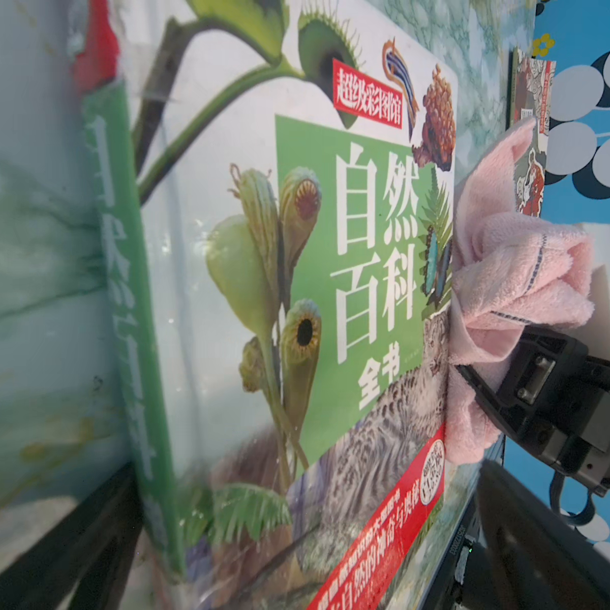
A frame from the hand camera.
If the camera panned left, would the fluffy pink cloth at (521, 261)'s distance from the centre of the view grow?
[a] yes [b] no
a
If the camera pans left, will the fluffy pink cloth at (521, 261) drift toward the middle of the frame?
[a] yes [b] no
b
